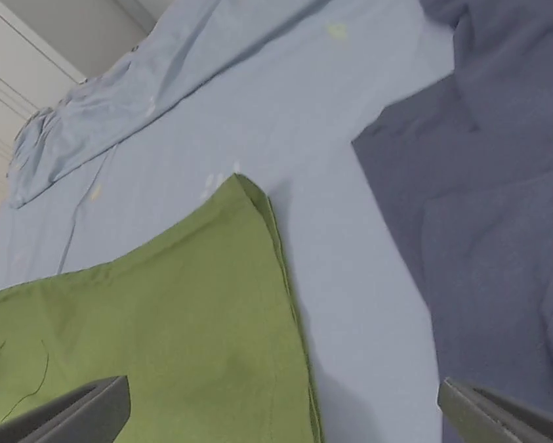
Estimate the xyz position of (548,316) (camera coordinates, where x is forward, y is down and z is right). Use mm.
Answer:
(129, 44, 126)

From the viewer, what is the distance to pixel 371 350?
179mm

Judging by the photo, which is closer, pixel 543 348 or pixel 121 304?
pixel 543 348

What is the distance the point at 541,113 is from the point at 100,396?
25.7cm

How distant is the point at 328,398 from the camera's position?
0.583 feet

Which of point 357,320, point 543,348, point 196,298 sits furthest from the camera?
point 196,298

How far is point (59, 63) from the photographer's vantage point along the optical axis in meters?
1.050

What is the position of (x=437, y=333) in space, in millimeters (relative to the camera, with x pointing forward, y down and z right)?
(161, 58, 84)

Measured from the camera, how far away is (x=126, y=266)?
329 mm

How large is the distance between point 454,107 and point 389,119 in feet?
0.165

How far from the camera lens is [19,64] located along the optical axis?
1.040 meters

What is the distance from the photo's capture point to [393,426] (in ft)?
0.500

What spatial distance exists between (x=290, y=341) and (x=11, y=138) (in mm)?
1826

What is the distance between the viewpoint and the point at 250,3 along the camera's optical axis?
0.454 m

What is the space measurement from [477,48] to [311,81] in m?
0.173

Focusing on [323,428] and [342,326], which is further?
[342,326]

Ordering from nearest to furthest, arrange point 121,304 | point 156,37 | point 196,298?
1. point 196,298
2. point 121,304
3. point 156,37

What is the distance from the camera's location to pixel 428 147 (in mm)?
216

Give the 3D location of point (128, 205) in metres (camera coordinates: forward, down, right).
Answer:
(0.430, -0.022, -0.197)

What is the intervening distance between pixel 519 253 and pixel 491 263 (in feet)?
0.051

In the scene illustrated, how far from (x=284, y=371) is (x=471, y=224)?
0.137 meters

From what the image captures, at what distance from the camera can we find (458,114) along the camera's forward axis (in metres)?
0.215

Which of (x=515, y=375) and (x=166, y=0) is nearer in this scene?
(x=515, y=375)
